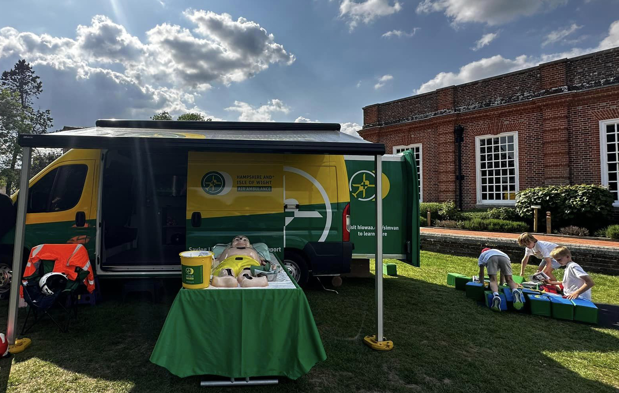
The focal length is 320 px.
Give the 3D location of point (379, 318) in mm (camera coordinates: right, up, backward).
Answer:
(760, -1321, -3420)

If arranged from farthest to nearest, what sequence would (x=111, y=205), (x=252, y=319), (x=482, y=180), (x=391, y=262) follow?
(x=482, y=180)
(x=391, y=262)
(x=111, y=205)
(x=252, y=319)

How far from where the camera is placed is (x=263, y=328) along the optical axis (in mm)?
2678

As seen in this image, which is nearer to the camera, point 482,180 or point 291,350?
point 291,350

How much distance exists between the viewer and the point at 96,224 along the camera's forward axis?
4430mm

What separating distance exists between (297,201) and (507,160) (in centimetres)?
1121

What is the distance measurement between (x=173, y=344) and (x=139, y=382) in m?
0.53

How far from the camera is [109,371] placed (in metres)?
2.87

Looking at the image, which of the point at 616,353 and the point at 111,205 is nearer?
the point at 616,353

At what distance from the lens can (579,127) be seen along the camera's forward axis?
433 inches

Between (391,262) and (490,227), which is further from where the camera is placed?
(490,227)

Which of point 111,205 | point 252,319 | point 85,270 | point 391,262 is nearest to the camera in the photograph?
point 252,319

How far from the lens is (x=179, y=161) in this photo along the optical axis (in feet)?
17.6

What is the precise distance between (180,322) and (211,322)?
242 mm

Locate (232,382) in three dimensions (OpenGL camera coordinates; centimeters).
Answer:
(-66, -159, -270)

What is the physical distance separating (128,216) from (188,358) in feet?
12.9

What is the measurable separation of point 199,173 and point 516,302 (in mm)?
4908

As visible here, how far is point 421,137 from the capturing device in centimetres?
1505

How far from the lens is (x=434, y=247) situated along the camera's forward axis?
8.90m

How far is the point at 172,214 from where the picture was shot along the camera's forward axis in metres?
6.11

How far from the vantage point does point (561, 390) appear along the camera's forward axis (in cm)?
266

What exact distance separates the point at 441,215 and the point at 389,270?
7.56 m

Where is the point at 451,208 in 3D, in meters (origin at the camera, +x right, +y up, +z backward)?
(5.74, -0.47, -12.78)
